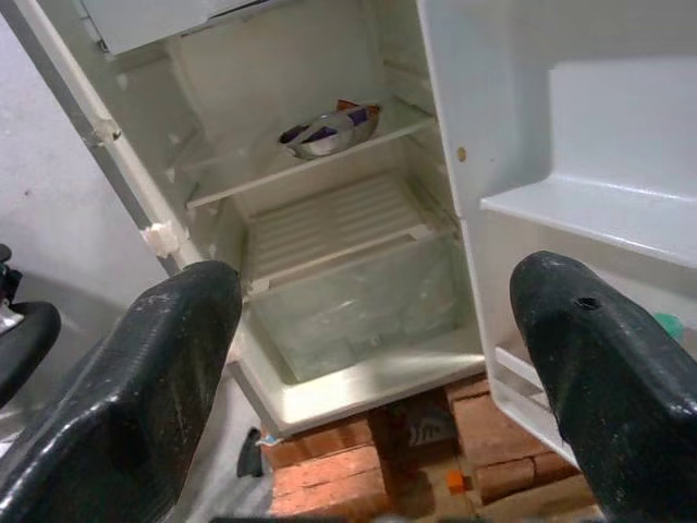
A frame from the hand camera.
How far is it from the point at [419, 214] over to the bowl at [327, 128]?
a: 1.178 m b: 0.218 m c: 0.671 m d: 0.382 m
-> b
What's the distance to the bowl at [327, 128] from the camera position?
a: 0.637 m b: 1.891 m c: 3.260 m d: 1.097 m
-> a
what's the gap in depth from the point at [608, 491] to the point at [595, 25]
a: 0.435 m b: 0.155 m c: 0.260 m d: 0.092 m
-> c
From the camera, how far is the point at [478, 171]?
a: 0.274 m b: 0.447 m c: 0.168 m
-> b
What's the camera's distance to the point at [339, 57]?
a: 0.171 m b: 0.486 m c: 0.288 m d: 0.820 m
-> d
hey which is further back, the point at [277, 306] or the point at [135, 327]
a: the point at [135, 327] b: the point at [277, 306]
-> b
